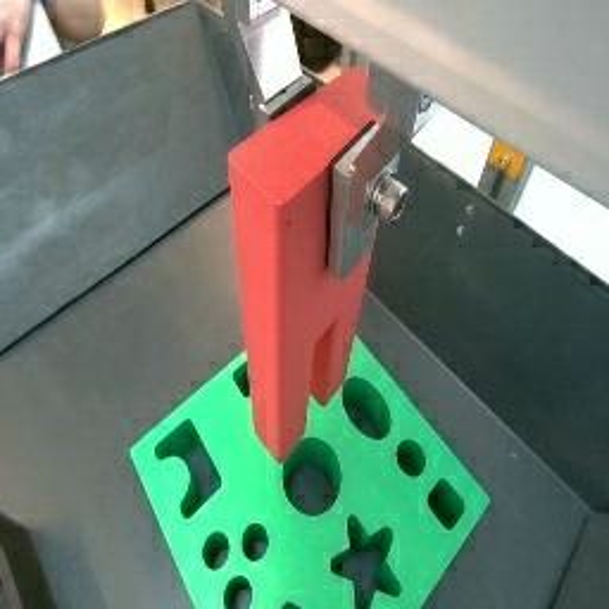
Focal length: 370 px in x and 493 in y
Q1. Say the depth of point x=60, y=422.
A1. 40 centimeters

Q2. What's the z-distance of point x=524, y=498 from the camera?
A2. 37 centimeters

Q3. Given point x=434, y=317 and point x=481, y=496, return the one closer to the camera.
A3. point x=481, y=496

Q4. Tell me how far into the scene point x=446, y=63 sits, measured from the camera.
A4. 7 centimeters

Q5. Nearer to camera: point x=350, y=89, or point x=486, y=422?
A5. point x=350, y=89

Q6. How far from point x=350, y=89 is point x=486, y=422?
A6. 37 centimeters

